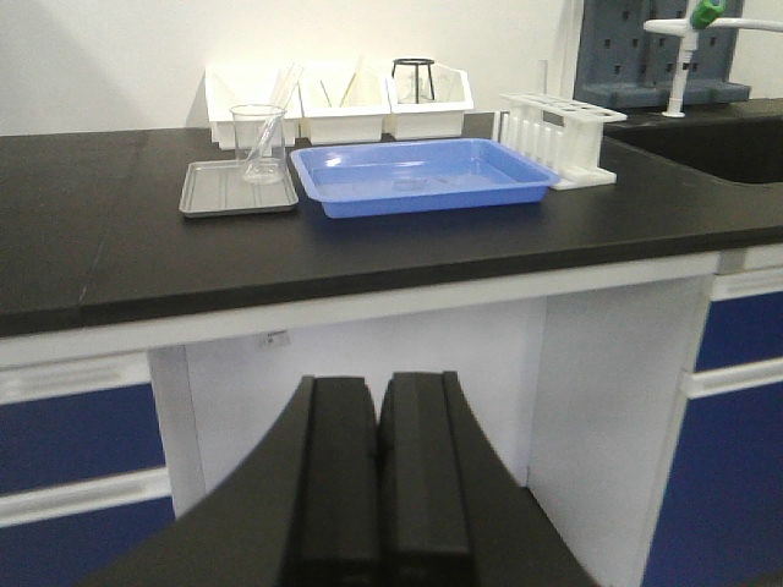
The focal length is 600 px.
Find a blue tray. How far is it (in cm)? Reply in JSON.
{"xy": [382, 177], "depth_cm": 89.3}
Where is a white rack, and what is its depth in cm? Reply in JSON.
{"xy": [556, 131], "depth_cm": 85.6}
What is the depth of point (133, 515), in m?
0.66
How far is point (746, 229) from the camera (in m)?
0.70
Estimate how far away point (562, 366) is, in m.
1.13
